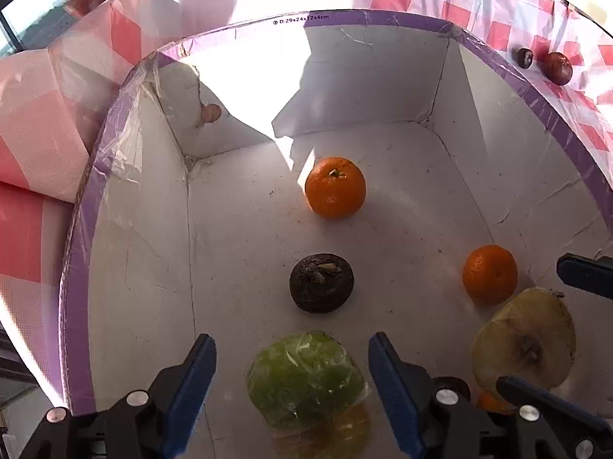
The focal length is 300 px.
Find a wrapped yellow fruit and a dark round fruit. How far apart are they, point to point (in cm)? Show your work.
Wrapped yellow fruit: at (329, 441), depth: about 14.1 cm
Dark round fruit: at (322, 282), depth: about 18.2 cm
Difference in the image plane: about 8.5 cm
Depth difference = 18.2 - 14.1 = 4.1 cm
Straight-line distance = sqrt(difference in the image plane^2 + depth difference^2) = sqrt(8.5^2 + 4.1^2) = 9.4 cm
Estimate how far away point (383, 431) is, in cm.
16.4
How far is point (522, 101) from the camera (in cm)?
13.1
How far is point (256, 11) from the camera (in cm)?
24.4
